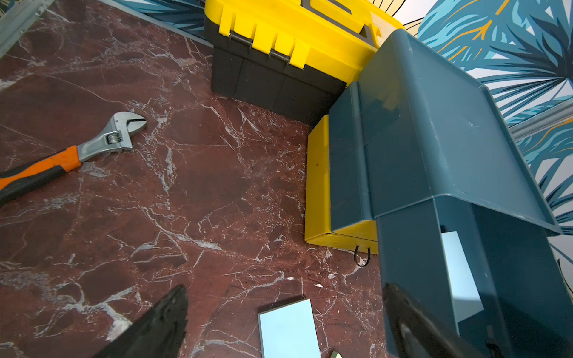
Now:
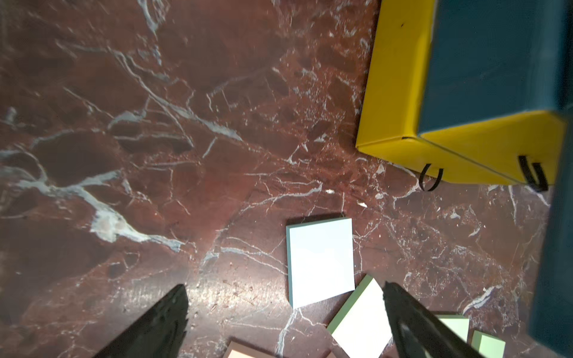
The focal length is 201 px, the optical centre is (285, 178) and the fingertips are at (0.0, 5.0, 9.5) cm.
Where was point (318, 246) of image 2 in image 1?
[285, 328]
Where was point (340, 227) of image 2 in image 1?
[301, 308]
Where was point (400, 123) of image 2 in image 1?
[323, 224]
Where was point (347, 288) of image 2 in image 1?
out of view
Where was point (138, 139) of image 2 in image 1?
[149, 261]
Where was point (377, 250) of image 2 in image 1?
[339, 325]
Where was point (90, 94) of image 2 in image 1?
[123, 236]
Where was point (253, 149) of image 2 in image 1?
[230, 255]
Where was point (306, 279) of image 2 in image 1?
out of view
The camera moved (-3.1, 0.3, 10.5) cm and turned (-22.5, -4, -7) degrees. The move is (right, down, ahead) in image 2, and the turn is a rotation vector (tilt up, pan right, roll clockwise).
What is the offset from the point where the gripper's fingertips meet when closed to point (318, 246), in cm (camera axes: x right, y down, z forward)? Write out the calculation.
Same point in image 1: (285, 328)
Lens distortion: small
Without the rotation = (285, 328) rotated by (22.5, 4, 7) degrees = (287, 229)
Disparity in x = 287 − 318 = -31 px
Pixels from centre = 287 − 285 = 2 px
Depth = (focal length × move right − pixels from centre × move ahead) / disparity = (201 × (-3.1) − 2 × 10.5) / (-31) = (-623.1 − 21) / (-31) = -644.1 / (-31) = 20.8 cm
Right of the camera ≈ 3.4 cm
Down from the camera ≈ 6.6 cm
Offset = (right, down, depth) − fingertips = (3.4, 6.6, 20.8) − (0.0, 5.0, 9.5) = (3.4, 1.6, 11.3) cm
Would closing now pinch that exact spot? no
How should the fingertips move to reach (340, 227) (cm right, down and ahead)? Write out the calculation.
Same point in image 1: (301, 308)
Lens distortion: small
Without the rotation = (301, 308) rotated by (22.5, 4, 7) degrees = (303, 217)
Disparity in x = 303 − 340 = -37 px
Pixels from centre = 303 − 285 = 18 px
Depth = (focal length × move right − pixels from centre × move ahead) / disparity = (201 × (-3.1) − 18 × 10.5) / (-37) = (-623.1 − 189) / (-37) = -812.1 / (-37) = 21.9 cm
Right of the camera ≈ 6.0 cm
Down from the camera ≈ 5.0 cm
Offset = (right, down, depth) − fingertips = (6.0, 5.0, 21.9) − (0.0, 5.0, 9.5) = (6.0, 0.0, 12.4) cm
Would closing now pinch that exact spot? no
